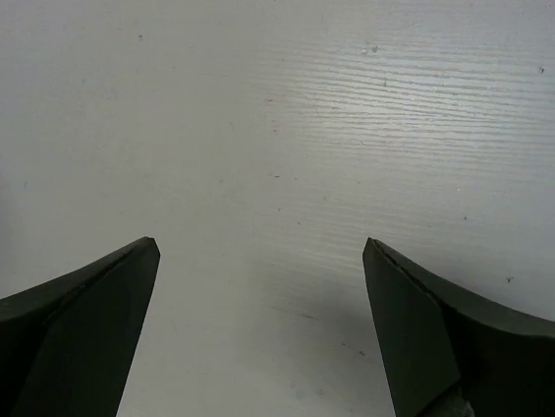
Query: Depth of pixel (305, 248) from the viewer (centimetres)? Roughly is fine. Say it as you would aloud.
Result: twenty-six centimetres
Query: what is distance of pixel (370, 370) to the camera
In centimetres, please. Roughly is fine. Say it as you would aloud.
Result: twenty-five centimetres
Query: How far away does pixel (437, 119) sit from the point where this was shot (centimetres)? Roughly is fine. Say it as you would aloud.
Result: twenty-two centimetres
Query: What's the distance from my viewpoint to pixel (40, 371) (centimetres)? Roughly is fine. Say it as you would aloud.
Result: eight centimetres
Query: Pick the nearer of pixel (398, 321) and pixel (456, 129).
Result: pixel (398, 321)
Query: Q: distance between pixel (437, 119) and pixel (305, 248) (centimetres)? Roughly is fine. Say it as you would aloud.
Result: eleven centimetres
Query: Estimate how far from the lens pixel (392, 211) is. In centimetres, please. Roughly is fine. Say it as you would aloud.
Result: twenty-four centimetres
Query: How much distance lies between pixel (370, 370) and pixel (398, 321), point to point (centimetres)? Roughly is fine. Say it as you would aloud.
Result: fifteen centimetres
